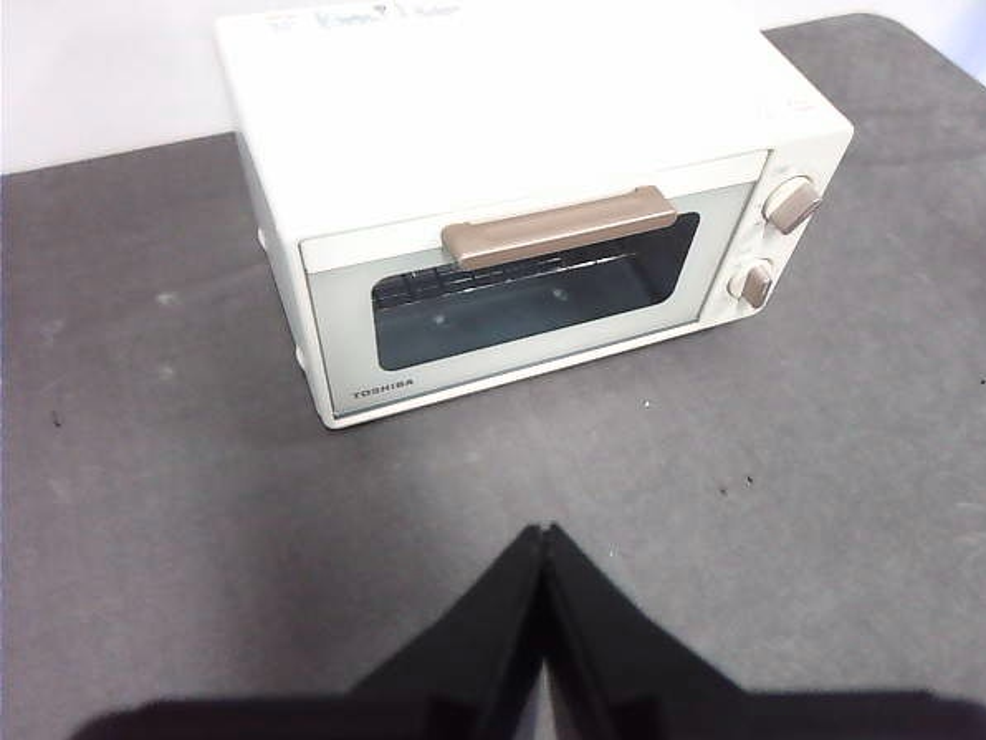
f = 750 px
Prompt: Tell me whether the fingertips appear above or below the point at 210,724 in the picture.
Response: Above.

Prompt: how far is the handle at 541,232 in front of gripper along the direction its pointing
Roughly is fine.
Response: Around 31 cm.

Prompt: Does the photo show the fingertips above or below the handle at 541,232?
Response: Below.

